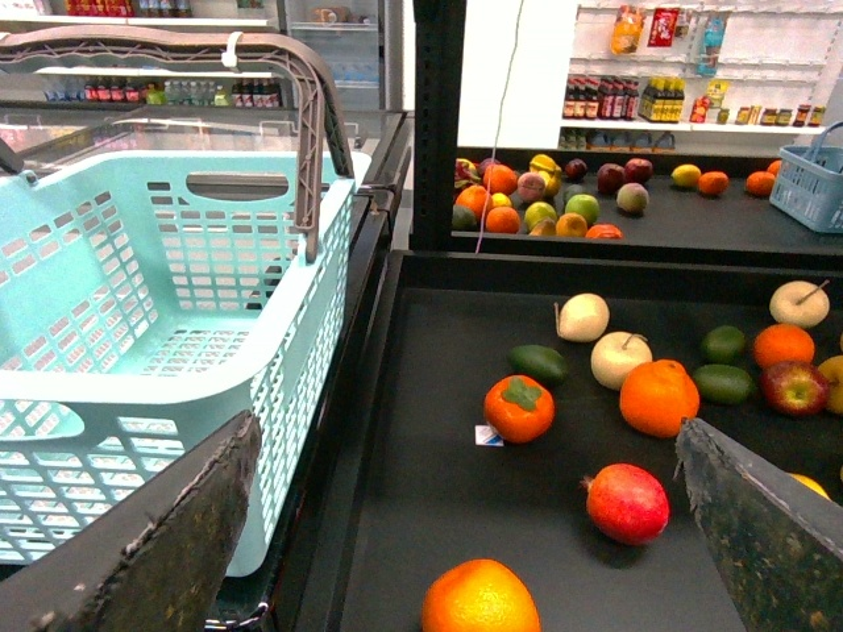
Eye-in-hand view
Which side should I shove the pomegranate from, right or left, so it slides out of the frame across the closer side edge?
[A] right [B] left
B
Suppose the orange @ (480, 601) leans over sideways onto the pomegranate. Which side of the orange @ (480, 601) should be propped, left or right, camera's view?
[A] left [B] right
B
